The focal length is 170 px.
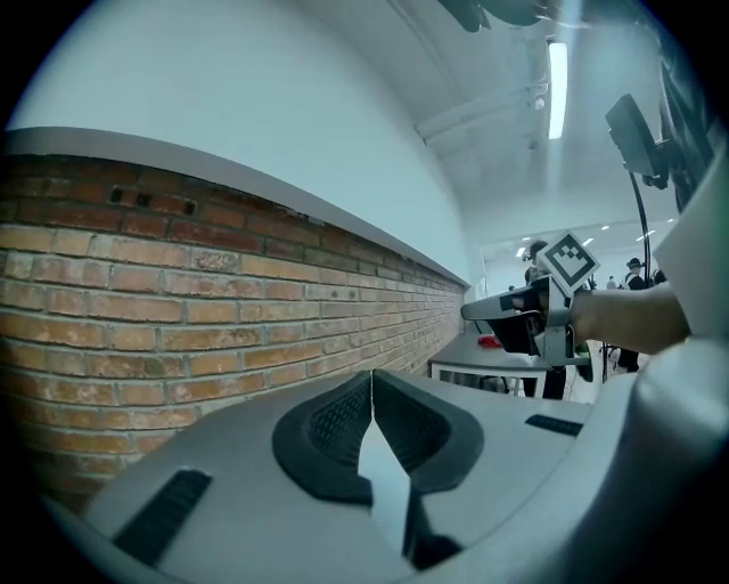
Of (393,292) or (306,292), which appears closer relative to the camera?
(306,292)

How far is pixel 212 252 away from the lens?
31.5 cm

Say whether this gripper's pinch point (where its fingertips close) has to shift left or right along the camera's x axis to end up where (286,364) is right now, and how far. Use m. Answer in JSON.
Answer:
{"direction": "left", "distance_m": 0.231}

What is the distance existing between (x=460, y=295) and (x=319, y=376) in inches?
92.64

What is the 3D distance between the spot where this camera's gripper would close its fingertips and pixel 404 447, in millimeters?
51

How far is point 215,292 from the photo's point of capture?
0.319 m

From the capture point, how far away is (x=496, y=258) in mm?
3643

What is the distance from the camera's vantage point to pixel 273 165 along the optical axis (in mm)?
300

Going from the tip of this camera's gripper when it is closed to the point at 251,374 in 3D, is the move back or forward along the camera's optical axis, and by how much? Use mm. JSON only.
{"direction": "forward", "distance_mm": 245}

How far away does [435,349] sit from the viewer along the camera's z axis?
4.366 feet

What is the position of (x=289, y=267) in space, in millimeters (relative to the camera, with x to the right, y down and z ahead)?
(-223, -65, 472)

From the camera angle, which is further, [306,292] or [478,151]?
[478,151]

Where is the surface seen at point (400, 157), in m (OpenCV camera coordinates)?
(0.192, -0.752, 0.831)

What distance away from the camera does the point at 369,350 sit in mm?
703

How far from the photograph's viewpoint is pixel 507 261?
3486 mm

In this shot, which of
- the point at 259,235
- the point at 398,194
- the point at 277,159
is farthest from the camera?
the point at 398,194

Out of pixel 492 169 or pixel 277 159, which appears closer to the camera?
pixel 277 159

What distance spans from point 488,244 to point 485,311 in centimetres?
285.9

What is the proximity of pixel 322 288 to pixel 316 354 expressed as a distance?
0.214m

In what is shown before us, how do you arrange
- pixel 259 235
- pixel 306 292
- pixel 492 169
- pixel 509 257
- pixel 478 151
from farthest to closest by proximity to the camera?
pixel 509 257, pixel 492 169, pixel 478 151, pixel 306 292, pixel 259 235

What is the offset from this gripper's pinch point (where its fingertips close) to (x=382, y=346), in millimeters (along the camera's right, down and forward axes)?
(63, 208, 660)

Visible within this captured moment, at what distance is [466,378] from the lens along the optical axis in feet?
6.999

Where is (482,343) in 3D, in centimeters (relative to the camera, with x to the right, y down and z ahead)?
(107.5, 50.4, 138.6)

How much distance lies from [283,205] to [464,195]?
3.114 m

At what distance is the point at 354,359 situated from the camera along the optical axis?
0.633m

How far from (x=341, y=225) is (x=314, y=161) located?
21.6 cm

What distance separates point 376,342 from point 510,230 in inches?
109.06
